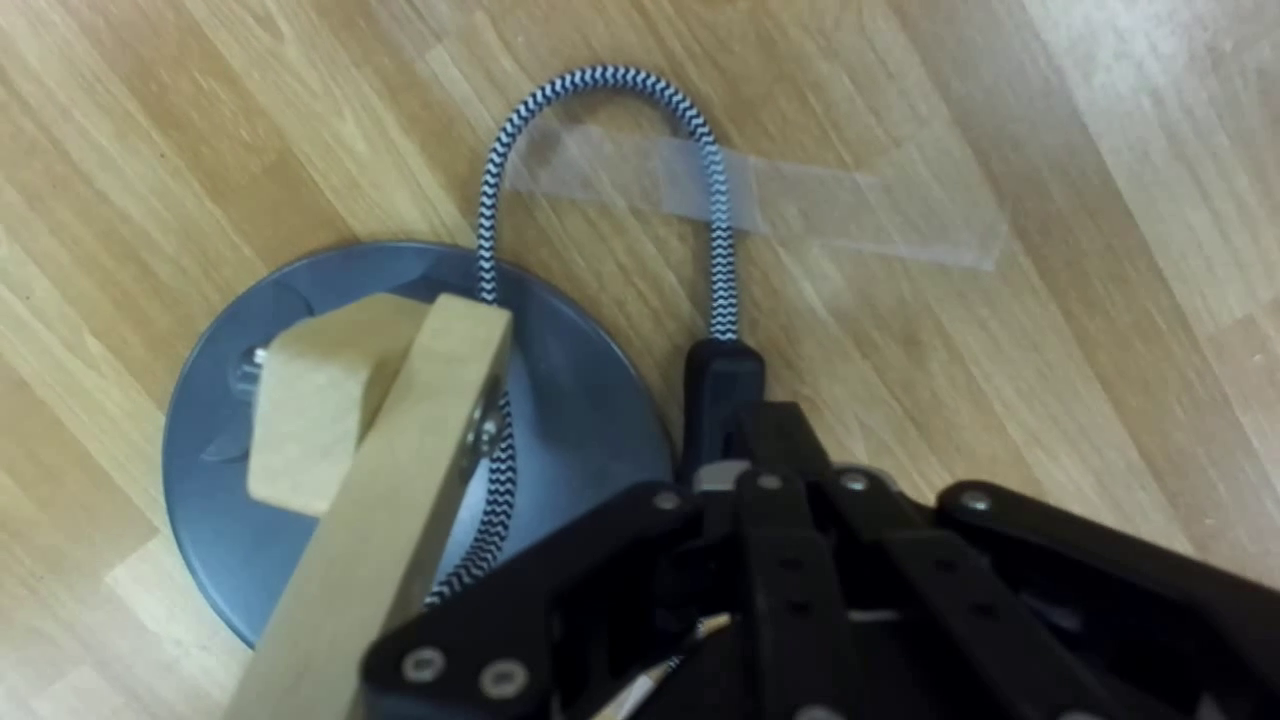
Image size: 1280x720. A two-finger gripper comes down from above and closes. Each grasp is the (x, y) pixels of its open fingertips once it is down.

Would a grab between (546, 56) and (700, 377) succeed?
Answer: No

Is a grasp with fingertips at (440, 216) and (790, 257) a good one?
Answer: Yes

